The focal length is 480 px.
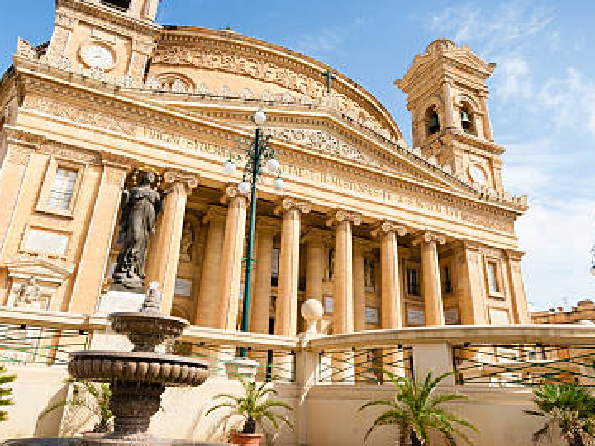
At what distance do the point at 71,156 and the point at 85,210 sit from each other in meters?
2.27

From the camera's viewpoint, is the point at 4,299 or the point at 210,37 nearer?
the point at 4,299

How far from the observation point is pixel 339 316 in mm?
21677

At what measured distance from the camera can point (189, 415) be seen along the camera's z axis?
30.9 ft

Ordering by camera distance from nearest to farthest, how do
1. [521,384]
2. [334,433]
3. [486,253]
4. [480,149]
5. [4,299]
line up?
1. [521,384]
2. [334,433]
3. [4,299]
4. [486,253]
5. [480,149]

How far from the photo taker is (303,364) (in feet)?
35.8

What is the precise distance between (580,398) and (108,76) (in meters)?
20.0

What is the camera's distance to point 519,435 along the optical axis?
7621 millimetres

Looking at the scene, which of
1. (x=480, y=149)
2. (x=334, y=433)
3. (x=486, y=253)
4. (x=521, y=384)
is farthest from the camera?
(x=480, y=149)

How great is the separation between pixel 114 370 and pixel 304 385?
19.8 feet

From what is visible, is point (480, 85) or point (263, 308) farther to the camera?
point (480, 85)

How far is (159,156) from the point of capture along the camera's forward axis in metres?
19.7

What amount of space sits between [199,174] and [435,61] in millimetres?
22636

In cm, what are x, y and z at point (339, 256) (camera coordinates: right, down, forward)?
(201, 156, 2278)

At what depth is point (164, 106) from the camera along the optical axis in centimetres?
2014

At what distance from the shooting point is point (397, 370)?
46.6ft

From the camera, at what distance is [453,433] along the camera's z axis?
8.07 m

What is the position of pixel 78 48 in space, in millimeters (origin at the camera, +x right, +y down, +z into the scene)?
(-10228, -8177, 21690)

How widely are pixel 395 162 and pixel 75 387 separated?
20.5 metres

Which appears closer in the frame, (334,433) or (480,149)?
(334,433)

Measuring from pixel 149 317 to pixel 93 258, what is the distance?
40.9ft

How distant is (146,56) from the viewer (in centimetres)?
2314

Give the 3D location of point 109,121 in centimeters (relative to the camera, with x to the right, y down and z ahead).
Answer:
(-771, -421, 1930)
